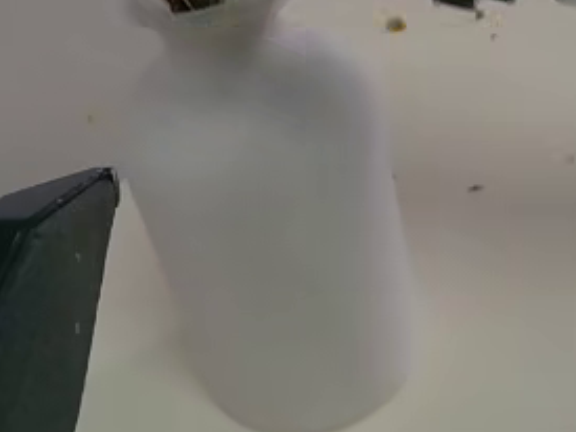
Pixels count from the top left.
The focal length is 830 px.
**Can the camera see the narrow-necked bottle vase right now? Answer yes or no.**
Yes

